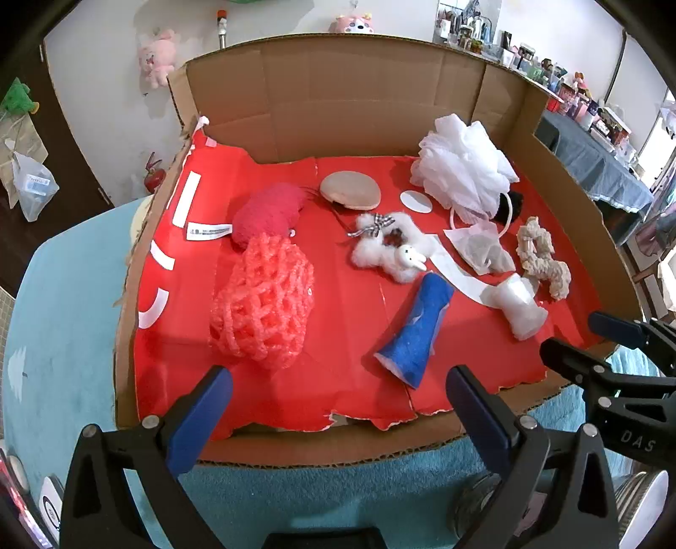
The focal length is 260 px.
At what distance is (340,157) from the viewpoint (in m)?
0.25

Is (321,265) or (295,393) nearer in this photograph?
(295,393)

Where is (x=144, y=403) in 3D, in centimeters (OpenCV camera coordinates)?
(-9.4, 5.4, 9.1)

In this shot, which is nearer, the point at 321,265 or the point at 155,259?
the point at 155,259

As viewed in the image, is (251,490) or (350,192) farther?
(350,192)

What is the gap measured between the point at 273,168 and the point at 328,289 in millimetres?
157

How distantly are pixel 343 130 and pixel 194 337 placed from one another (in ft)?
0.75

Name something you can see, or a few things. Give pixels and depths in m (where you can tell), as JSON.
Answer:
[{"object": "pink foam net", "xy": [262, 300]}, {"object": "rabbit", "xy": [389, 249], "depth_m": 0.171}, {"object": "blue roll", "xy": [416, 330], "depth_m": 0.141}, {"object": "open cardboard box", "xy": [359, 97], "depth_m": 0.193}]

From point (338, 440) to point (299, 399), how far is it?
0.120ft

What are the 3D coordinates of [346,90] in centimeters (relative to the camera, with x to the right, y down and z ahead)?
(0.7, -18.7, 18.4)

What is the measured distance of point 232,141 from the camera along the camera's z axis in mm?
212

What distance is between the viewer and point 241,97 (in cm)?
17.2

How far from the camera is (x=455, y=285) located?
18.0cm

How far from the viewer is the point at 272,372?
0.486 feet

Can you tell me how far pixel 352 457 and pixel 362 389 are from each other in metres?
0.05

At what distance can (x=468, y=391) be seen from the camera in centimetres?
8.4

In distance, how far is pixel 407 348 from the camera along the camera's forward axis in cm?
13.6

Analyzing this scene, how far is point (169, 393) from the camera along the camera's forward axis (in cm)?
11.4
